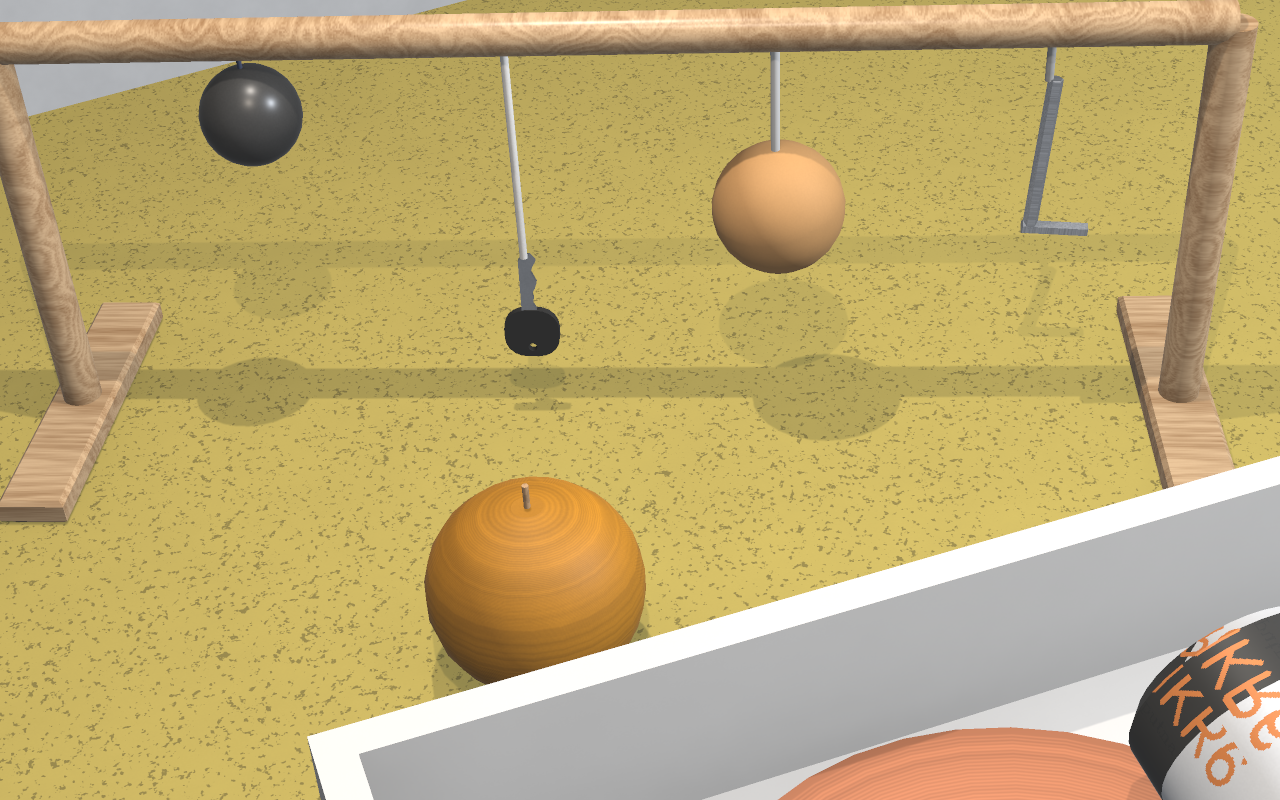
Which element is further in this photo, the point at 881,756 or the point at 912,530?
the point at 912,530

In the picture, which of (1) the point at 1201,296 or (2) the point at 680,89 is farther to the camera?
(2) the point at 680,89

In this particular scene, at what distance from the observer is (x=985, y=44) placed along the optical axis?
73.7cm

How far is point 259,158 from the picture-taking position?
2.547 ft

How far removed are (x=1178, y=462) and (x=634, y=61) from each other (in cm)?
48.8

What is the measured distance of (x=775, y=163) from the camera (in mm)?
774

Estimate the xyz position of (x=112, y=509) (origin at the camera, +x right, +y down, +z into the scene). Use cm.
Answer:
(-23.3, 4.8, 82.8)

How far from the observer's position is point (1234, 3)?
728 millimetres

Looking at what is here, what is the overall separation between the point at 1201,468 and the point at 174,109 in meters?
0.655

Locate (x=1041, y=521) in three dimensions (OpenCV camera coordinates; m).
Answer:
(0.170, 0.051, 0.792)

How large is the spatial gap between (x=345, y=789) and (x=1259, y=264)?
570mm

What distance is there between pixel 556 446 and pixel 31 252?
246mm

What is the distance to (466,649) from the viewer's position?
69.0 cm

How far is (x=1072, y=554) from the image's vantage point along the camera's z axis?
670 mm

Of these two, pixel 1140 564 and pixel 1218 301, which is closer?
pixel 1140 564

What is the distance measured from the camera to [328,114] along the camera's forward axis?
1.121 meters

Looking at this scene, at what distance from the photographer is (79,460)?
0.838m

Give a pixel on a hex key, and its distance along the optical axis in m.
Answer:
(1041, 171), 0.775 m
